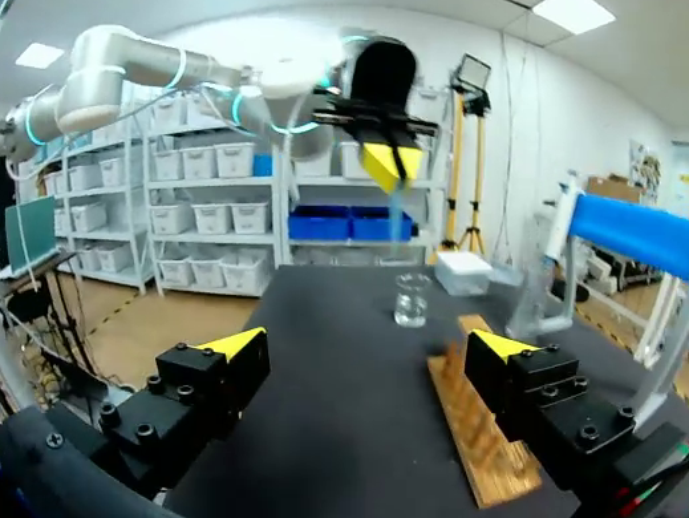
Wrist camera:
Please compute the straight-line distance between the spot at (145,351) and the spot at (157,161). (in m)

1.43 metres.

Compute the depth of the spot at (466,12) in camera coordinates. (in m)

1.63 metres.

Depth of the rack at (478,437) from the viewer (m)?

0.22 metres.

